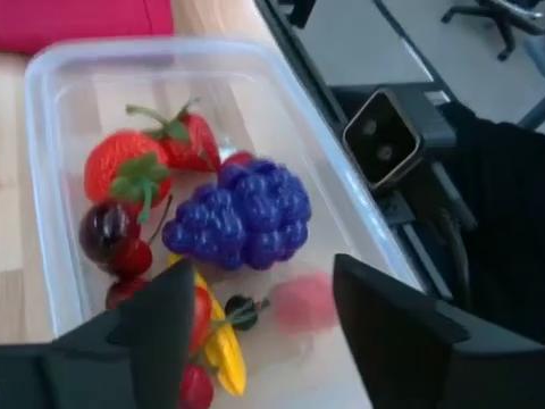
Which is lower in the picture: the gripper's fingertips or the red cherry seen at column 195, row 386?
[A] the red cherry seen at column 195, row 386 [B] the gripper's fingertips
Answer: A
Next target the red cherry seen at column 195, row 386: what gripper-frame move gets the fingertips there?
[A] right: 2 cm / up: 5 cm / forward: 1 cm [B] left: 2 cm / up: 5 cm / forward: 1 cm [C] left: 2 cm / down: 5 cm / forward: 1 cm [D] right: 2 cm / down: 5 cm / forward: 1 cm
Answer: C
